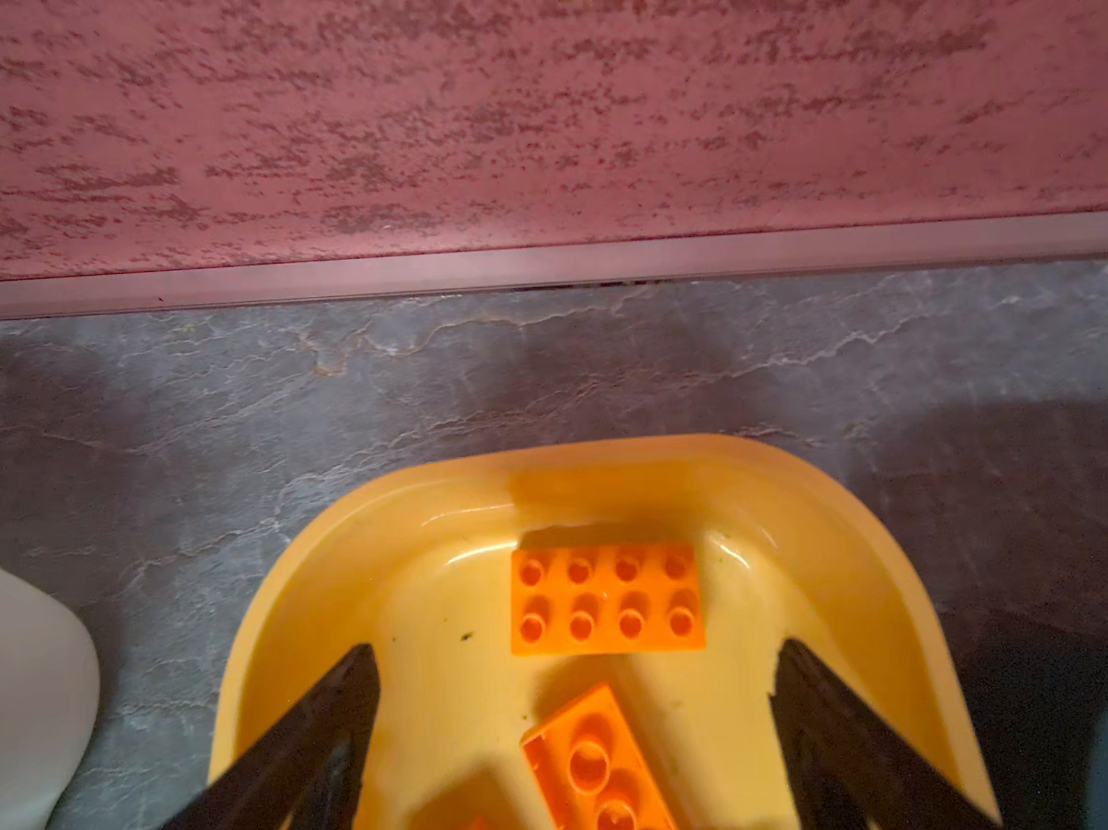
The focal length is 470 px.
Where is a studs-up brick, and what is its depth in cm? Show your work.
Pixel: (606, 598)
Opposite edges: (511, 600), (699, 594)
Span in the image = √((699 - 511)² + (600 - 594)²) = 188 px
Real span ≈ 6.3 cm
Distance = focal length · real span / span in the image = 470 · 6.3 / 188 = 15.8 cm
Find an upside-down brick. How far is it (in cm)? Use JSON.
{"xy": [596, 767], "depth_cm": 13.9}
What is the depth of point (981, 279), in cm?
20.0
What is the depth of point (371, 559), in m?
0.14
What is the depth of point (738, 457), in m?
0.12
